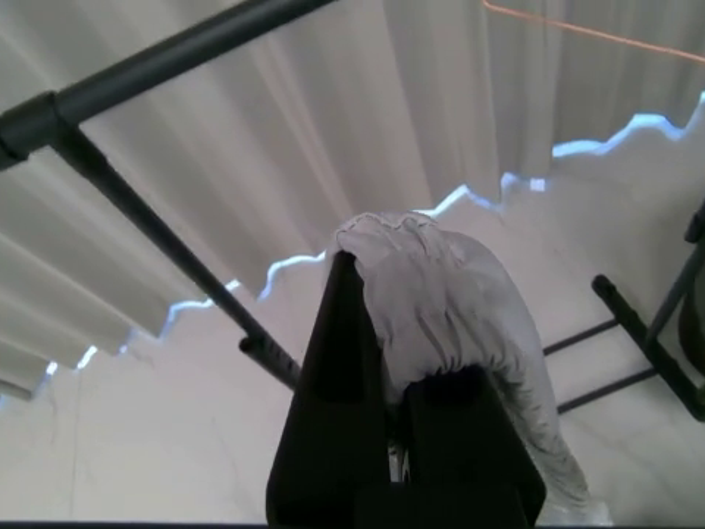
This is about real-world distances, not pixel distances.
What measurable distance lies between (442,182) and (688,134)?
754mm

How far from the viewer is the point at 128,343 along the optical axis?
163.4 centimetres

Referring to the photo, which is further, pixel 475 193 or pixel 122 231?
pixel 475 193

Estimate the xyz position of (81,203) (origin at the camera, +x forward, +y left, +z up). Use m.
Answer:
(1.167, 0.682, 0.154)

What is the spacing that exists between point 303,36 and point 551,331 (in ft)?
3.122

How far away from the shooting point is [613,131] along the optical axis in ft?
4.903

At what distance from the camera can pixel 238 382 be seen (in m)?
1.445

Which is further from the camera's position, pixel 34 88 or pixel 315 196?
pixel 315 196

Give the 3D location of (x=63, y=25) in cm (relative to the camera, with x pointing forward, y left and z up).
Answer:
(85.4, 53.5, 44.4)

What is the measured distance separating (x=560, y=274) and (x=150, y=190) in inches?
44.36

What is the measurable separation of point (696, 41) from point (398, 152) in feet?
2.672

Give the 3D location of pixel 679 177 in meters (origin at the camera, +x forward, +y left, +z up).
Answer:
(1.410, -0.952, 0.255)

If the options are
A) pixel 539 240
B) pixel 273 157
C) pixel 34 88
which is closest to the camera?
pixel 34 88

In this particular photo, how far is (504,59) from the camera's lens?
1154 mm

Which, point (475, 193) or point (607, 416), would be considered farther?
point (475, 193)

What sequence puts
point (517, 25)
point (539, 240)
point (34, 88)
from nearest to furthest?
point (34, 88) < point (517, 25) < point (539, 240)

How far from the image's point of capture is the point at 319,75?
108.6 centimetres

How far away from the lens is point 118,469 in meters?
1.394

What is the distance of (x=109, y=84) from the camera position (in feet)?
1.024

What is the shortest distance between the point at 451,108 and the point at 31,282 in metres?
1.262

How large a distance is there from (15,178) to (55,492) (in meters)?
0.968

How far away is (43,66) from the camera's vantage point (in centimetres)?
88.0

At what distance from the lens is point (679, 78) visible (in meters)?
1.371
